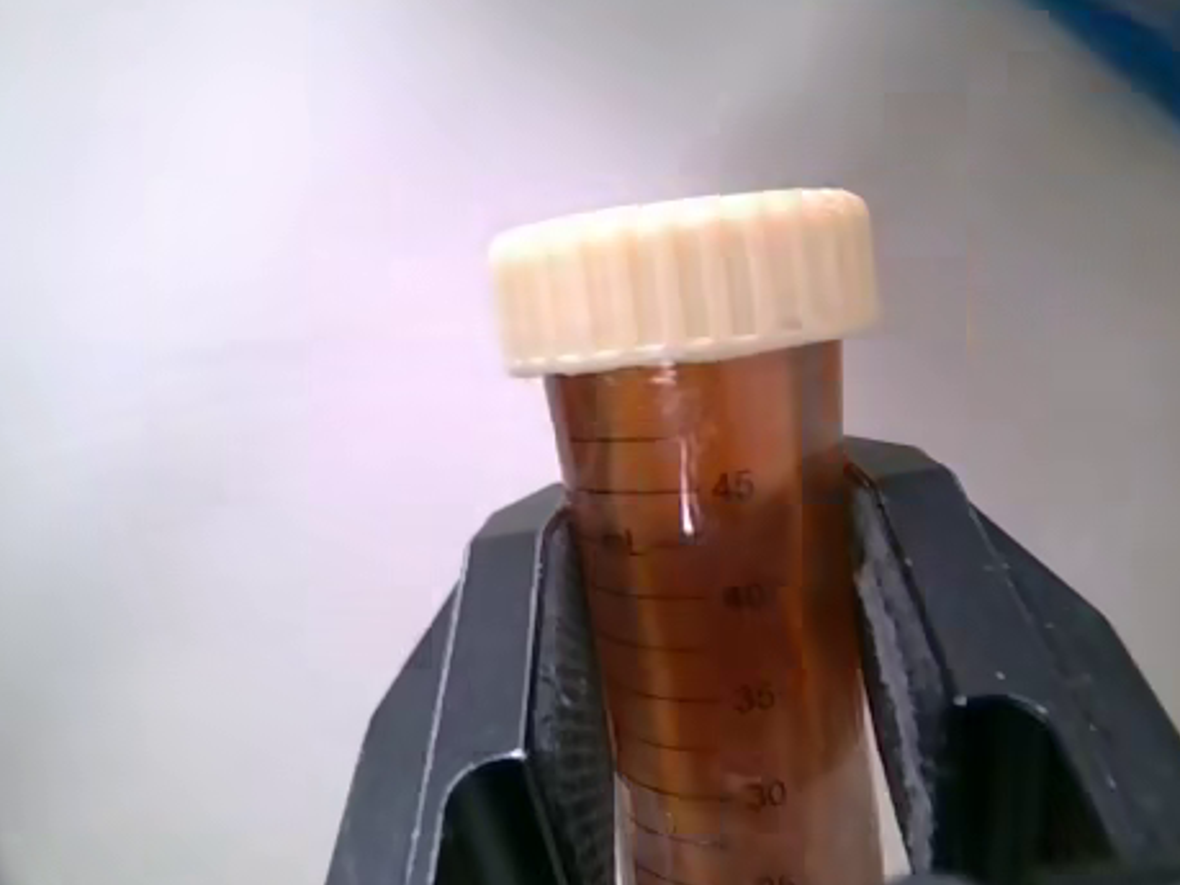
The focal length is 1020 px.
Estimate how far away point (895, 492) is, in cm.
8.2
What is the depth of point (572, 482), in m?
0.087
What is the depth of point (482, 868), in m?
0.063
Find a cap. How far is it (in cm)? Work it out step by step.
Pixel: (749, 271)
Endpoints: (498, 305), (871, 258)
Size in pixels = sqrt((871 - 498)^2 + (305 - 258)^2) = 376 px
Actual size ≈ 3.0 cm
Distance from the camera = focal length * actual size / size in pixels = 1020 * 3.0 / 376 = 8.1 cm
